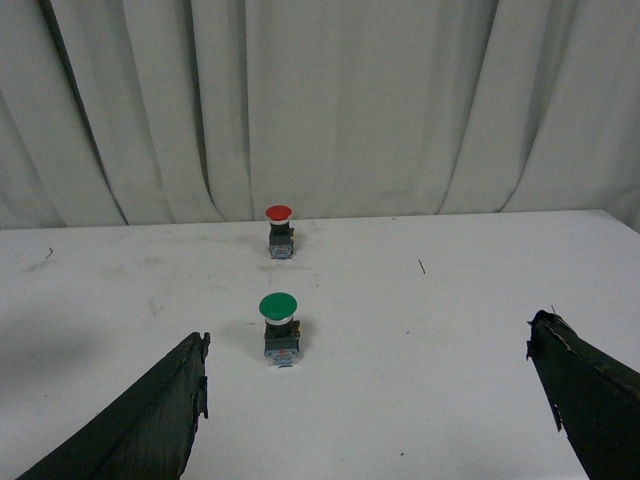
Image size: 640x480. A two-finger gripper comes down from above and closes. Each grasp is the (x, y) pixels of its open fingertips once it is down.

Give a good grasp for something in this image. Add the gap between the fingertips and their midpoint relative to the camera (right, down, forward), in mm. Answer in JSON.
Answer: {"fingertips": [[261, 222], [298, 237]], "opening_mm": 74, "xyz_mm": [-62, -23, 595]}

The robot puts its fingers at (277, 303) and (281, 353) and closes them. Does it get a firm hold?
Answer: Yes

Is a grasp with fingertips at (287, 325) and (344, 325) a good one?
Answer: No

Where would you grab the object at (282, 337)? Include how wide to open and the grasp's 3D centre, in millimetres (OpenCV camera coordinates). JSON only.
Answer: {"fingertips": [[251, 326], [308, 325]], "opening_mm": 59, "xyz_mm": [-42, 84, 413]}

